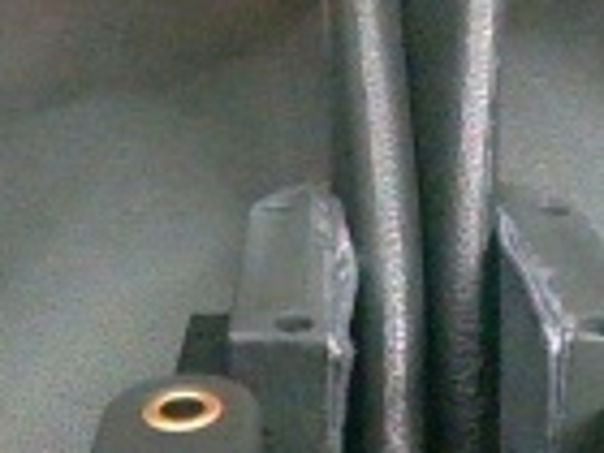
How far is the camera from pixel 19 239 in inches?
5.30

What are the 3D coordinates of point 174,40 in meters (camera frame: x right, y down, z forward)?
(-0.022, -0.032, 0.165)

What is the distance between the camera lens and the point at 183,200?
14.1cm

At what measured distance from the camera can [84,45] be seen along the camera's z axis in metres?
0.165

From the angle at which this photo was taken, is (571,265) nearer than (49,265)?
Yes

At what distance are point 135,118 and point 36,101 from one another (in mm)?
17

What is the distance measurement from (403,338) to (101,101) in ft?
0.277

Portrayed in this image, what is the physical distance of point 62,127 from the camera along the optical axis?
0.498 feet

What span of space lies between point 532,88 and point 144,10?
0.070 metres

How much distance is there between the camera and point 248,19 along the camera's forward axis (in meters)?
0.167

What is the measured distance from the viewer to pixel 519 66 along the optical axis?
0.527ft

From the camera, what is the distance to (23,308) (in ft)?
0.413

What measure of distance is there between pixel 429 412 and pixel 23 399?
52mm

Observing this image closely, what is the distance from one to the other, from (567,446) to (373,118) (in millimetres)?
39

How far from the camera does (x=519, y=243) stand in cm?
9.1

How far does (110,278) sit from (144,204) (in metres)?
0.015

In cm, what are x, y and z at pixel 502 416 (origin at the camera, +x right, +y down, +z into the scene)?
(2.0, 1.9, 9.1)

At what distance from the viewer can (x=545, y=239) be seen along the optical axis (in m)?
0.091

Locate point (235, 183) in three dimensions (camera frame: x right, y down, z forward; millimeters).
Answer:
(-10, -7, 143)
